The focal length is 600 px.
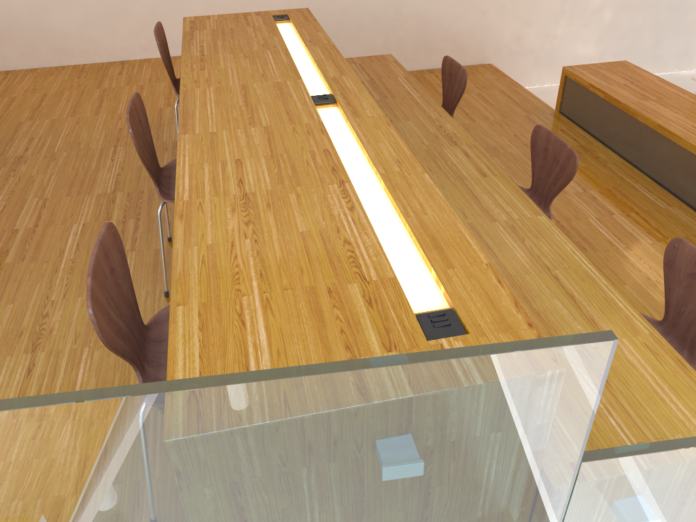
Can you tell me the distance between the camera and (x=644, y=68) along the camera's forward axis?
6071 millimetres

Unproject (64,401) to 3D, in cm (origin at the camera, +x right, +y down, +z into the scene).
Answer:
(-42, 21, 90)

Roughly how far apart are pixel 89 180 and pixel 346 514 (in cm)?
263

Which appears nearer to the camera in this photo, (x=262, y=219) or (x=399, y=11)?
(x=262, y=219)

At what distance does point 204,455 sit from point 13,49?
4.91m

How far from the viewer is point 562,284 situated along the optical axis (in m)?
1.88

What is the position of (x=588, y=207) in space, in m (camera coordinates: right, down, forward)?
(1.38, -0.31, 3.45)

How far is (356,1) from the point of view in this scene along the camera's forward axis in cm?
513

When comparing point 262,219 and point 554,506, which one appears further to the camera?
point 262,219

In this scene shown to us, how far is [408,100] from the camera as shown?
3.24 metres

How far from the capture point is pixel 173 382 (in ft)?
3.04

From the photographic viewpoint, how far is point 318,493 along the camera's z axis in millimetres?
1107

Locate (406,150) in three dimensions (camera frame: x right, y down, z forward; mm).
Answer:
(192, -364, 1987)

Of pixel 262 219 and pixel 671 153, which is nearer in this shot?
pixel 262 219

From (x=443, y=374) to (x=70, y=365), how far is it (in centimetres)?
156

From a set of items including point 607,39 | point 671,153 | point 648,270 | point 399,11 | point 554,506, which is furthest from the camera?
point 607,39

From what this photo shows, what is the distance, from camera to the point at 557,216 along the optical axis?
3.38 metres

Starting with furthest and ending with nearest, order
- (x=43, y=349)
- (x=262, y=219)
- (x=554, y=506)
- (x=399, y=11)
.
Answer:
(x=399, y=11)
(x=43, y=349)
(x=262, y=219)
(x=554, y=506)

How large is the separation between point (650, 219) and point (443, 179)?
1.54 metres

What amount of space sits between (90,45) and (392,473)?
486 centimetres

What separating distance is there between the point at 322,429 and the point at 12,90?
4.49 meters

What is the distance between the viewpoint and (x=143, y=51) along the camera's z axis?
4992 mm

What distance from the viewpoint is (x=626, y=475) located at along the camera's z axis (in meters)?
1.21
